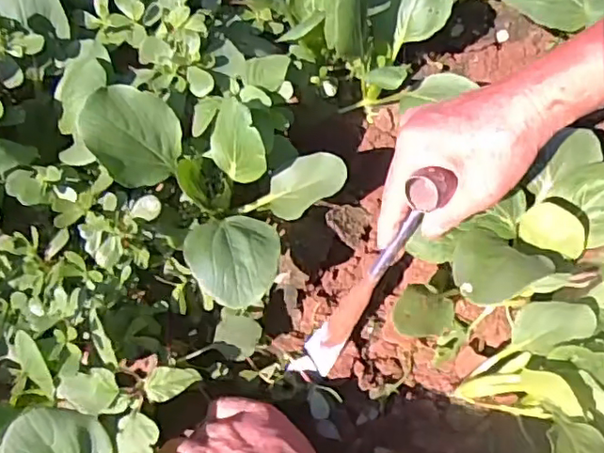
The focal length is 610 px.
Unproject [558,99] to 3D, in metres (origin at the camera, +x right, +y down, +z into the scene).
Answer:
(0.143, -0.071, 0.339)

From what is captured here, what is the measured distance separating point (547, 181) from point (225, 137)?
23.1cm

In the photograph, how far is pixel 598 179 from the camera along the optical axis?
411 millimetres

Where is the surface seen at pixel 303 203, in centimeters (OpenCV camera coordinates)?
(0.1, -1.6, 42.3)

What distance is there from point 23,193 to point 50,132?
6.6cm

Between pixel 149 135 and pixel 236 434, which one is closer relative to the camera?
pixel 236 434

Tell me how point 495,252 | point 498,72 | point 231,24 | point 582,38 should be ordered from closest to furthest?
point 582,38 < point 495,252 < point 231,24 < point 498,72

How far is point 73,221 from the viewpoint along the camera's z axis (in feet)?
1.292

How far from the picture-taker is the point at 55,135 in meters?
0.453

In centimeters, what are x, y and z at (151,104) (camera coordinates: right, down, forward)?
(-10.1, -8.2, 40.8)

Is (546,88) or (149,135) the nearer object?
(546,88)

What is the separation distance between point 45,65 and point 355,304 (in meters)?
0.294

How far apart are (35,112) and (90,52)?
6.0cm

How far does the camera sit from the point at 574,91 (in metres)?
0.336

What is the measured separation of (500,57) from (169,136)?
0.346 m

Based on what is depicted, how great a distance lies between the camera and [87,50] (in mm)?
446

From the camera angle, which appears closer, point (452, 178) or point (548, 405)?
point (452, 178)

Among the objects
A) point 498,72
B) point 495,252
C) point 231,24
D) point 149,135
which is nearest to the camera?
point 495,252

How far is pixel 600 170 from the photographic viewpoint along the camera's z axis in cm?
41.5

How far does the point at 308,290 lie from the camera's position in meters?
0.465

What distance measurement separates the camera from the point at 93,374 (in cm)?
35.9

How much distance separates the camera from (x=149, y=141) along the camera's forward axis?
1.383ft

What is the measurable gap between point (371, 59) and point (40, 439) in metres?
0.375
